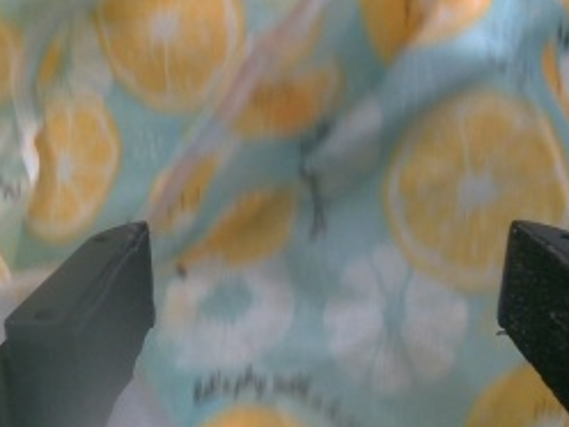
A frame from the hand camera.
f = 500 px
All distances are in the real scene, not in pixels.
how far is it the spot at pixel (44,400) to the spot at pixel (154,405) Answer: 11.7 cm
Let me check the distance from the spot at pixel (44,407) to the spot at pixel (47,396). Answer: 0.2 cm
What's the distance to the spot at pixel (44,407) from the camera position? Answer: 6.7 cm
